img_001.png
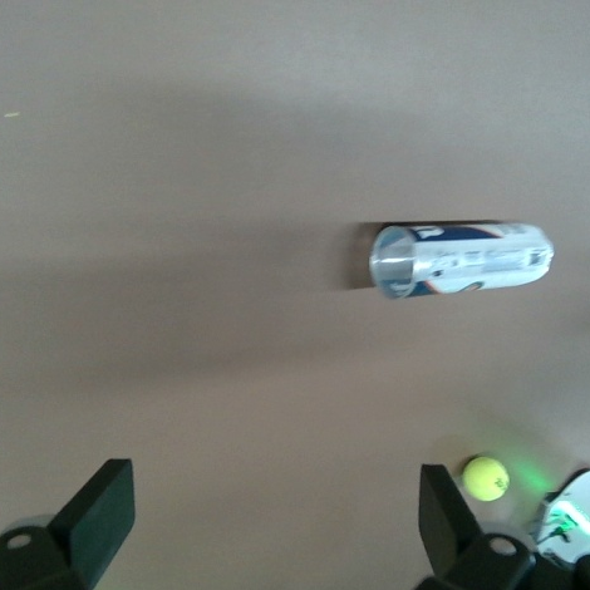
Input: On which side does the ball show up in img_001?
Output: Right.
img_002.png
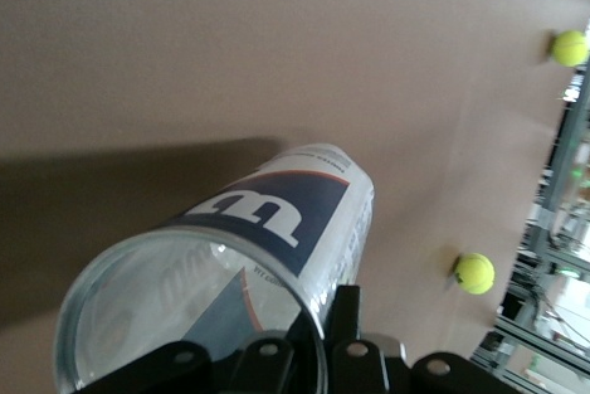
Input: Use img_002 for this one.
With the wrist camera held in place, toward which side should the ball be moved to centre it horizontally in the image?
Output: Left.
